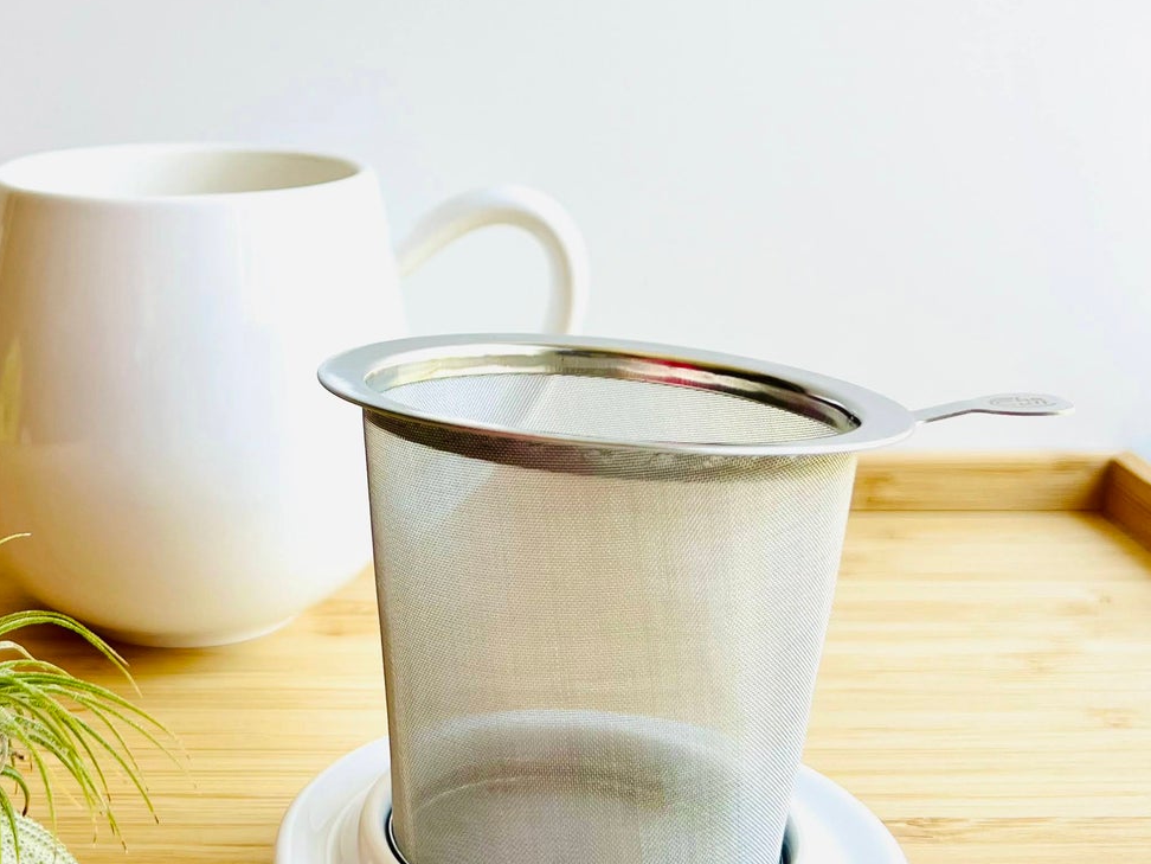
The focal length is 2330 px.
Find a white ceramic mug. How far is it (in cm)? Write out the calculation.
Position in the image: (191, 375)
Opposite edges: (13, 565), (373, 178)
Apparent span = √((373 − 13)² + (565 − 178)²) = 529 px
True span ≈ 10.1 cm
Depth = focal length × true span ÷ apparent span = 2330 × 10.1 ÷ 529 = 44.5 cm
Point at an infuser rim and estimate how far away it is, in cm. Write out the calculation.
Position in the image: (609, 360)
Opposite edges: (321, 375), (914, 420)
Apparent span = √((914 − 321)² + (420 − 375)²) = 595 px
True span ≈ 9.4 cm
Depth = focal length × true span ÷ apparent span = 2330 × 9.4 ÷ 595 = 36.8 cm
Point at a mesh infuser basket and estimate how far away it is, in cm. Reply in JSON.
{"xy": [602, 614], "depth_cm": 34.0}
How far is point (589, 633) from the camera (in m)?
0.341
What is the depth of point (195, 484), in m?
0.438
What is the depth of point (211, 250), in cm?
43.8
